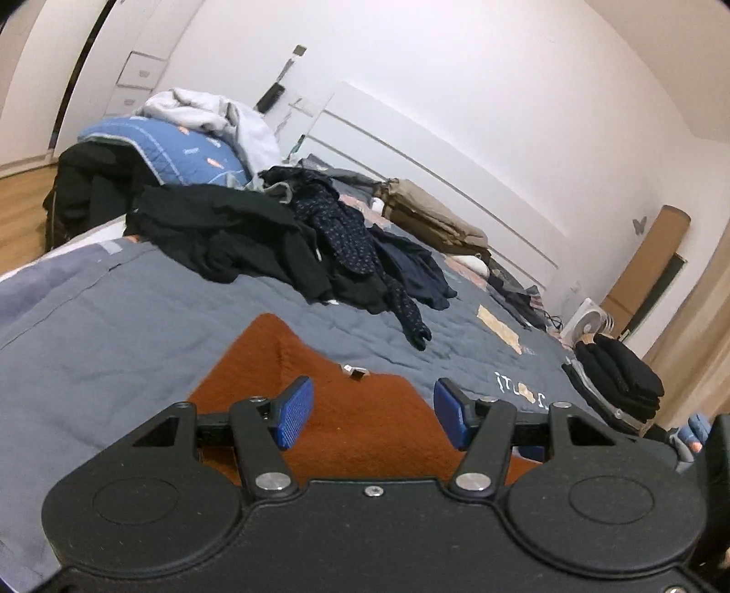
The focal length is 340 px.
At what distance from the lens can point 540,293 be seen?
1995 mm

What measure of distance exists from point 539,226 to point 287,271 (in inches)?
70.25

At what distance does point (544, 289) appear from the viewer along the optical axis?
1999mm

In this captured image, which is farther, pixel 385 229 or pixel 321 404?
pixel 385 229

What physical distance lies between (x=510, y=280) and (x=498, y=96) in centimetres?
109.2

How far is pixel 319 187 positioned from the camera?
0.614 m

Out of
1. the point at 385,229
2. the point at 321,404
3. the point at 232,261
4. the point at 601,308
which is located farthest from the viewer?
the point at 601,308

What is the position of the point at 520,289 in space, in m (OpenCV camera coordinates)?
(0.857, -0.069, 1.890)

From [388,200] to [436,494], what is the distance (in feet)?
4.950

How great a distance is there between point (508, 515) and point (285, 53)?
2.070m

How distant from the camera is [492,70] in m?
1.519

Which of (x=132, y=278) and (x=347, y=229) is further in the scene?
(x=347, y=229)

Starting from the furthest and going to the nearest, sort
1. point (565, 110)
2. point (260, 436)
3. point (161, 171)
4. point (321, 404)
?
point (565, 110) > point (161, 171) > point (321, 404) > point (260, 436)

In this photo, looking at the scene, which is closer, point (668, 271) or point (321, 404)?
point (321, 404)

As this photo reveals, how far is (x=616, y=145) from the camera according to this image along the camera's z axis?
165.4 centimetres

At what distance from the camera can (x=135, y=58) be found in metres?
1.117

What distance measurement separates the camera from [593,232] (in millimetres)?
1891

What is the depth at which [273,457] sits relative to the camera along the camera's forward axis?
0.068 meters

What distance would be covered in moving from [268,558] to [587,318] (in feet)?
7.221

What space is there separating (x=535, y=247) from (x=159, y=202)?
77.53 inches

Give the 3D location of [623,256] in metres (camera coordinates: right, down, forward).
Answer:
(1.766, -0.318, 1.956)

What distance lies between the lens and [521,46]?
144.4 cm

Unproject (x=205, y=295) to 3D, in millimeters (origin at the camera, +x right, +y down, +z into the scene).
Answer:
(-202, -6, 372)
